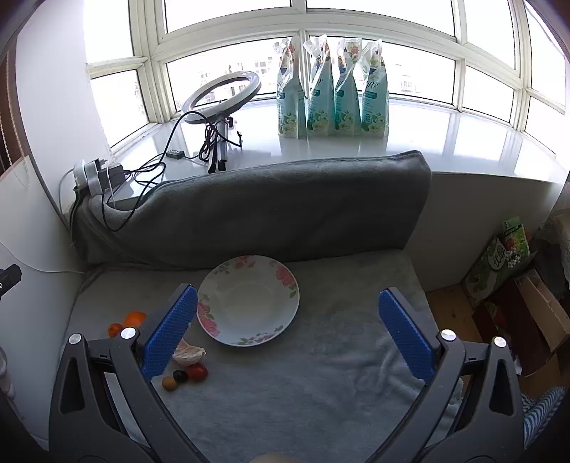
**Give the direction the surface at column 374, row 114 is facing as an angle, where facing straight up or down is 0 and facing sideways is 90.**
approx. 86°

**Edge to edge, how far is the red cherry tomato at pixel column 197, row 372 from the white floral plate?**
approx. 50 millimeters

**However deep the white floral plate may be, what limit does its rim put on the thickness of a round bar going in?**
approx. 163 millimeters

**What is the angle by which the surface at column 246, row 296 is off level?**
approx. 4°

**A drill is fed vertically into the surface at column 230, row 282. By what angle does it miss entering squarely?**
approx. 26°

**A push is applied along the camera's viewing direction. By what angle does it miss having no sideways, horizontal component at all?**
approx. 47°

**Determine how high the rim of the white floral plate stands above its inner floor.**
approx. 25 millimeters

